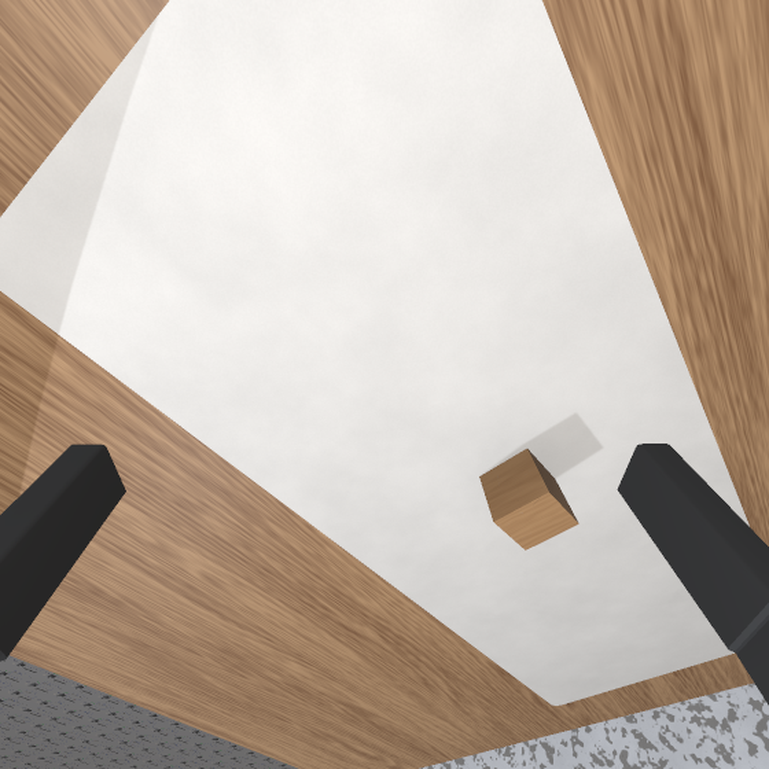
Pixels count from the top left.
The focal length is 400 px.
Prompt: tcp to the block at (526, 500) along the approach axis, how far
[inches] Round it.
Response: 3 inches ahead.

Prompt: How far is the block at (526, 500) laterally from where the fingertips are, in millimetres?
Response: I'd say 77 millimetres right.

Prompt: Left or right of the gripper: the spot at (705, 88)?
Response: For the spot at (705, 88), it's right.

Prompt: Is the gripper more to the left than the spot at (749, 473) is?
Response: yes

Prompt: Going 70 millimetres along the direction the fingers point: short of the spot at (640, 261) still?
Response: yes

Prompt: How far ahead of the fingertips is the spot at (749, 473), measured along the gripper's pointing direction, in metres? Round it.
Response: About 0.12 metres.

